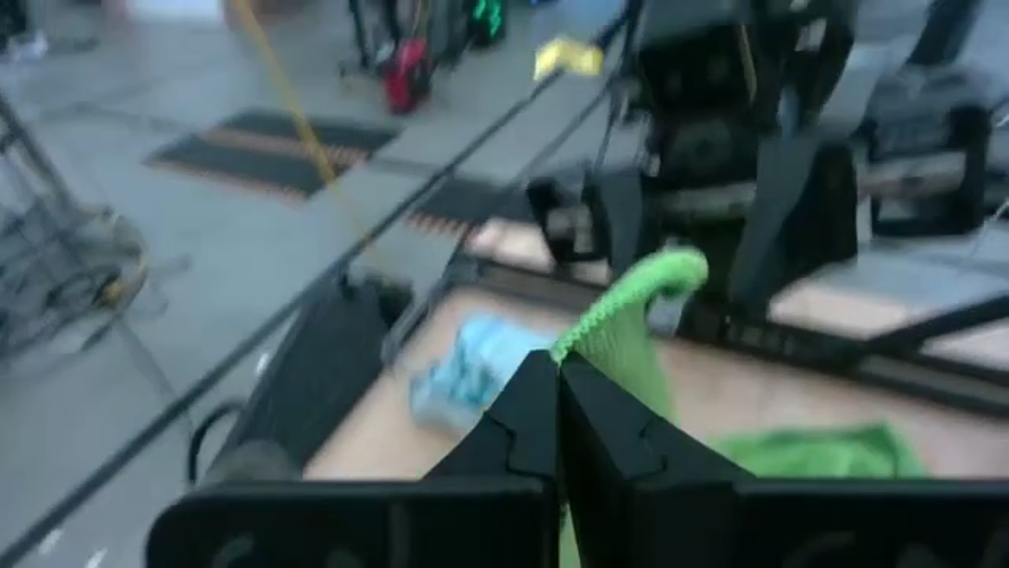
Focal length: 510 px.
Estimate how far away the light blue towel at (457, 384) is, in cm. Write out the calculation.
Real size ~ 15.6 cm
Opposite edges: (421, 422), (516, 323)
Size in the image = sqrt((516 - 421)**2 + (422 - 323)**2) = 137 px
Depth = focal length * real size / size in the image = 510 * 15.6 / 137 = 58.1 cm
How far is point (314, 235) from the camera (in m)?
2.524
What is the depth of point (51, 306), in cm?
210.2
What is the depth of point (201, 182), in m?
3.018
